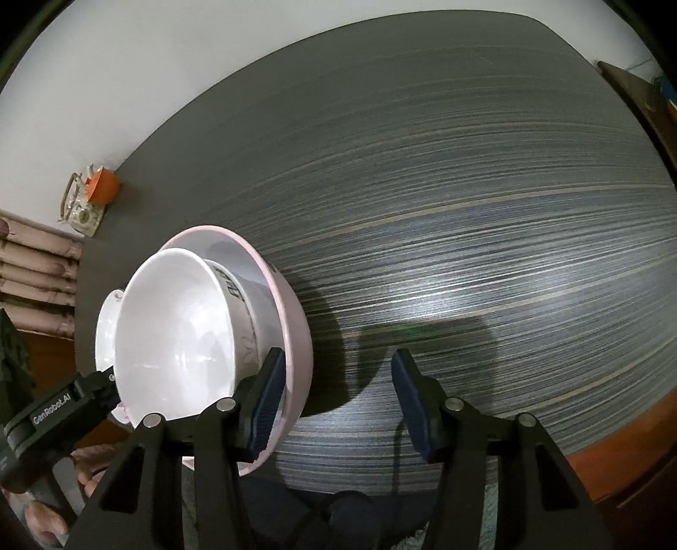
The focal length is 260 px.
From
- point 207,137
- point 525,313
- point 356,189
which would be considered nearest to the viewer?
point 525,313

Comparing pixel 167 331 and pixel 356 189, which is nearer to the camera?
pixel 167 331

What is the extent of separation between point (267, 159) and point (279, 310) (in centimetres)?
19.3

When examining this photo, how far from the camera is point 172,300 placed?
16.1 cm

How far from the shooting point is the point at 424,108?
189 mm

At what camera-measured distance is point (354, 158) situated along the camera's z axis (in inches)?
8.04

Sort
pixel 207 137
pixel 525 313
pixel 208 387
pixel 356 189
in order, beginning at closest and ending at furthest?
pixel 525 313 < pixel 208 387 < pixel 356 189 < pixel 207 137

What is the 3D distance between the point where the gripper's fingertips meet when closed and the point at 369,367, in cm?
5.2

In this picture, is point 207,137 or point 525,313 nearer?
point 525,313

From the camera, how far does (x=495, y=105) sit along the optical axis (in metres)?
0.165

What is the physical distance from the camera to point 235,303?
116 mm

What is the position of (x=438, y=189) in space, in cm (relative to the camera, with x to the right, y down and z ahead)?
(7.7, -7.4, 17.5)

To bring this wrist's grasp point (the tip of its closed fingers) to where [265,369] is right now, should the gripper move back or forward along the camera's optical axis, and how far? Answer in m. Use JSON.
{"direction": "back", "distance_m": 0.030}

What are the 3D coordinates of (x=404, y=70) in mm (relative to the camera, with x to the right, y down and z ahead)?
(75, -237, 205)

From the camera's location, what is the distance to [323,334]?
0.188 meters

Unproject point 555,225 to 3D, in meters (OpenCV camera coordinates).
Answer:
(0.163, -0.046, 0.139)

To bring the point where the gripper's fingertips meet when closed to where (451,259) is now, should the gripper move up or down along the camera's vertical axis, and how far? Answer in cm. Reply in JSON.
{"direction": "up", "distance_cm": 5.6}

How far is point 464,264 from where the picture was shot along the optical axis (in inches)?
6.36

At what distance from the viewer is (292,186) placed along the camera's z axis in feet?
0.726

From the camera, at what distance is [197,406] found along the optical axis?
0.159m

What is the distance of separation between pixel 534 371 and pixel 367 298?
0.131 meters

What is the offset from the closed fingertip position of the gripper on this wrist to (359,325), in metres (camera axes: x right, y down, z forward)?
(0.015, -0.011, 0.051)

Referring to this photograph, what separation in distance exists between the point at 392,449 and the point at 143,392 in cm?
18.8

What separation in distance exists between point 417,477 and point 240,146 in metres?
0.366

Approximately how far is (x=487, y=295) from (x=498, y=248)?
34 millimetres

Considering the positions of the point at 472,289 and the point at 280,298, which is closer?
the point at 280,298

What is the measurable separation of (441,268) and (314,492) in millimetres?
203
